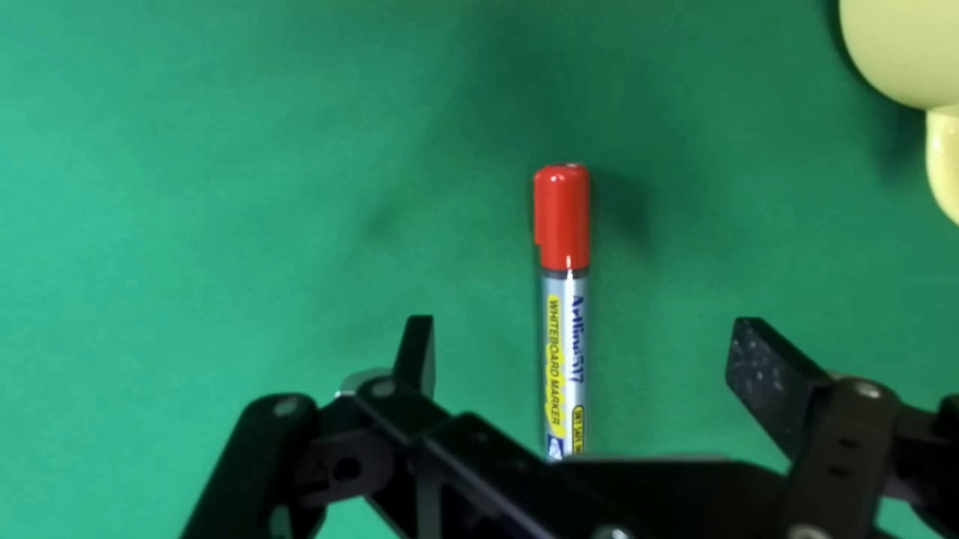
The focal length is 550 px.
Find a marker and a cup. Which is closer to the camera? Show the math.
Marker: pixel (563, 224), depth ≈ 19.6 cm
Cup: pixel (910, 53), depth ≈ 16.0 cm
Depths: 16.0 < 19.6
Closer: cup
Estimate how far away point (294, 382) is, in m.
0.23
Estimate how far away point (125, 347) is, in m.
0.22
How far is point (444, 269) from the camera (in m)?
0.21
